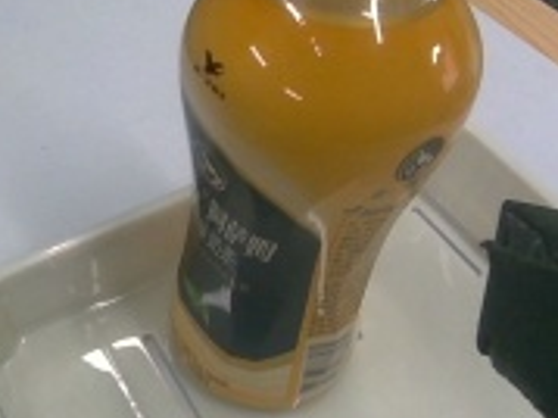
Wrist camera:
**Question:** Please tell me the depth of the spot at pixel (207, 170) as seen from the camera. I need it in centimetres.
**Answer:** Approximately 15 centimetres.

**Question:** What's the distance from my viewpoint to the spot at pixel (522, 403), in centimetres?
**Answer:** Approximately 24 centimetres.

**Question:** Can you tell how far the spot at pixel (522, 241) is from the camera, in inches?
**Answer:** About 4 inches.

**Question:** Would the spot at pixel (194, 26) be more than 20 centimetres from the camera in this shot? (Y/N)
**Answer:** N

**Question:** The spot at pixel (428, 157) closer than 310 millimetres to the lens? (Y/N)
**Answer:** Y

